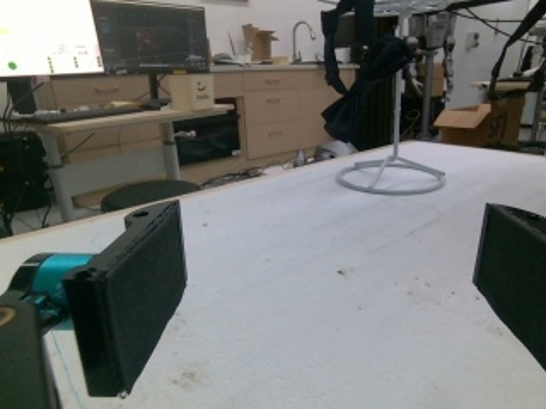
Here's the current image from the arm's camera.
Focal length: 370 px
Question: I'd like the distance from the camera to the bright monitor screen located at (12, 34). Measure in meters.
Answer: 1.384

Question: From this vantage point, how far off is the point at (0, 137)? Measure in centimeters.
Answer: 211.2

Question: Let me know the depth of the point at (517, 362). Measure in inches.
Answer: 6.8

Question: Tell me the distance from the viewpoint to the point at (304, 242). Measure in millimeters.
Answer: 314

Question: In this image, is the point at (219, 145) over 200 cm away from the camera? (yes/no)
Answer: Yes.

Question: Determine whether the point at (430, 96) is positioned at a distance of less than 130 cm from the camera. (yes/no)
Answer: No.

